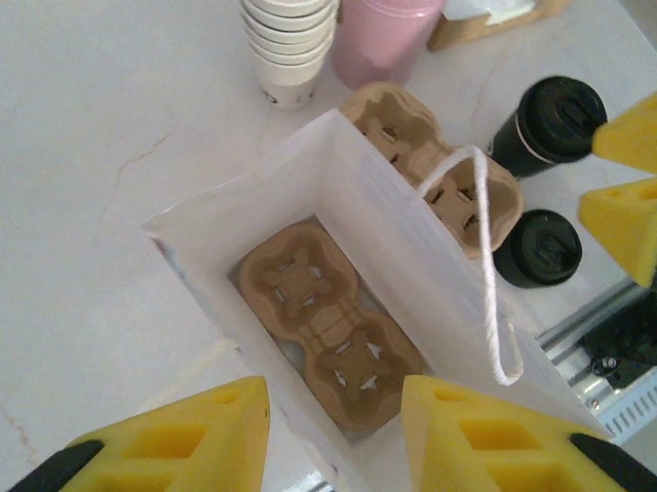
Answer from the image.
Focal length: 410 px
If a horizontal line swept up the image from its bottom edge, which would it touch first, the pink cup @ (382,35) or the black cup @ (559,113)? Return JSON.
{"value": "the black cup"}
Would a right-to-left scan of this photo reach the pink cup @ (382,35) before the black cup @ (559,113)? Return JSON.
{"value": "no"}
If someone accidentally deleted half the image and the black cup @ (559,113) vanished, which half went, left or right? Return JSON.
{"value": "right"}
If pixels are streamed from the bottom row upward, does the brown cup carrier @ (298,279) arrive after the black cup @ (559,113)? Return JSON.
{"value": "no"}
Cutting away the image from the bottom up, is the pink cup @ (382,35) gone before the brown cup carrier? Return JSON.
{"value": "no"}
